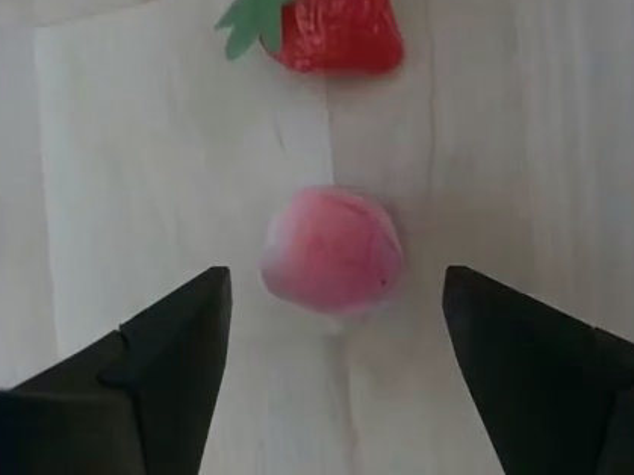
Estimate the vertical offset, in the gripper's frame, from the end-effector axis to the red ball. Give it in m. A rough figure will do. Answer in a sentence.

Shift 0.01 m up to line up.

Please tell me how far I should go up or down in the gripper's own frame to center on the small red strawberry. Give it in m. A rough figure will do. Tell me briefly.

Roughly 0.06 m up.

